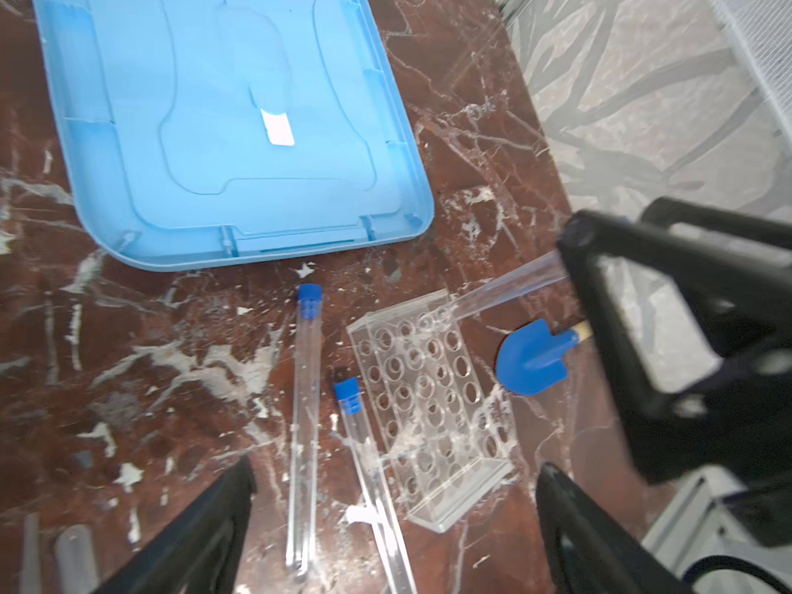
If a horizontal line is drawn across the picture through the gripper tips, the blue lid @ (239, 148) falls above it.
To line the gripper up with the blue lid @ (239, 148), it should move 10.5 cm to the left and 6.7 cm up.
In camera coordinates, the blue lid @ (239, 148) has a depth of 23.8 cm.
